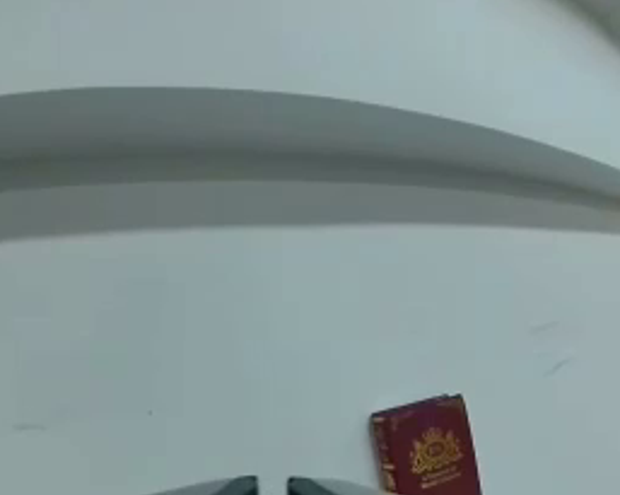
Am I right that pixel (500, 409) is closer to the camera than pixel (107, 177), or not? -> no
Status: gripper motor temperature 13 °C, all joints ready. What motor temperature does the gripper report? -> 13 °C
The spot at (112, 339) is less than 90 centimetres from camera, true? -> yes
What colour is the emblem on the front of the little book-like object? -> The emblem is gold.
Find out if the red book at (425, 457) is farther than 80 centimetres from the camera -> no
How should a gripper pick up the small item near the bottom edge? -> Gently, by its opposite edges.
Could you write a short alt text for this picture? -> A small dark red book with gold decoration lies on a pale surface below a curved grey band.
